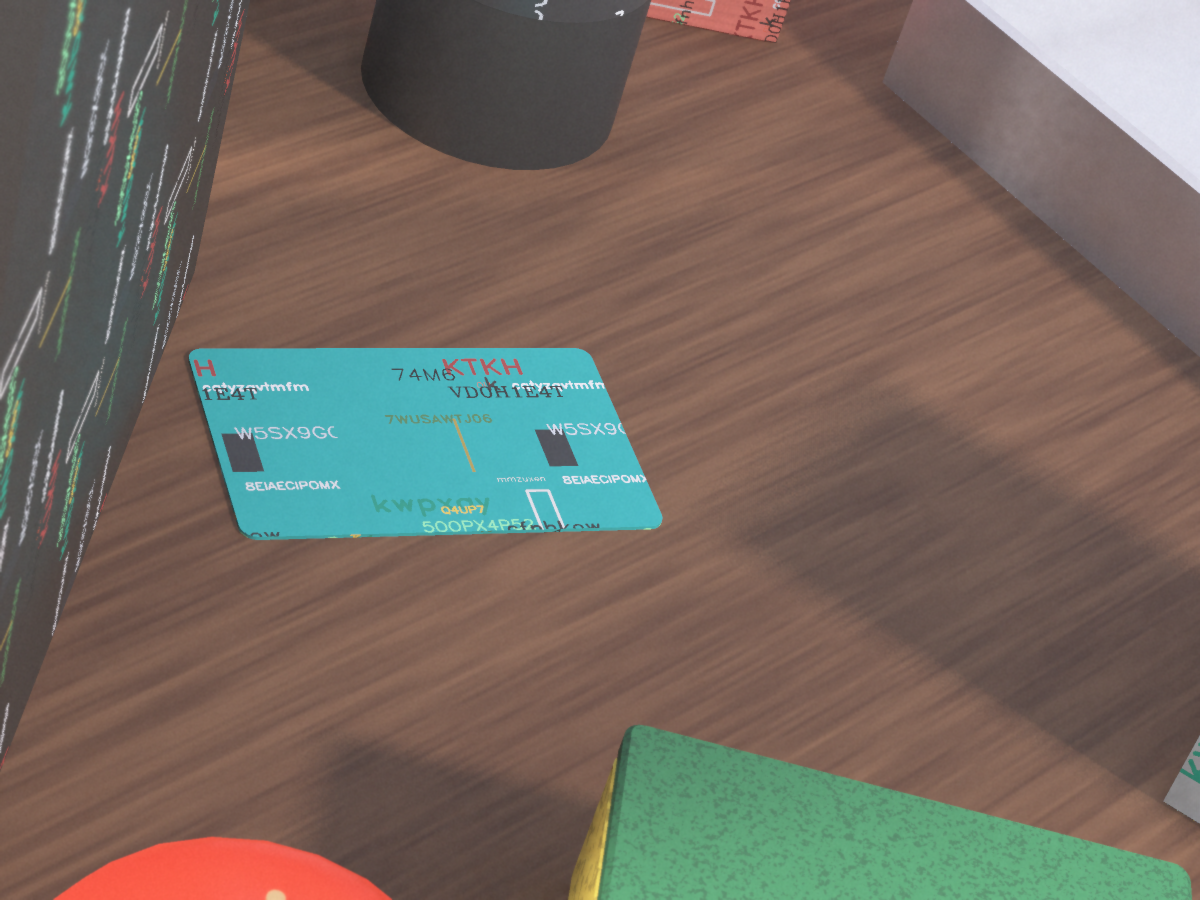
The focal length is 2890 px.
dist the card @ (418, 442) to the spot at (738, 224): 4.7 inches
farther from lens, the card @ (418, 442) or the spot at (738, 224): The spot at (738, 224)
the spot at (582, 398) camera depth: 23.3 inches
